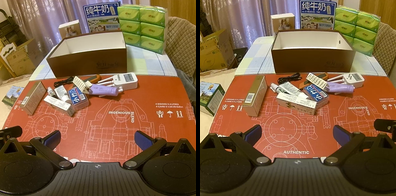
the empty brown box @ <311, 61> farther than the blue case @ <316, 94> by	2.9 in
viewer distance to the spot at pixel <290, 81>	18.8 in
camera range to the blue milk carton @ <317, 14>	23.1 in
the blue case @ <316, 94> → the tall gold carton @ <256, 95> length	7.6 in
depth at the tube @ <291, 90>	16.9 in
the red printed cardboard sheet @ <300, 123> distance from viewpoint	13.9 in
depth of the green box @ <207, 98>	24.4 in
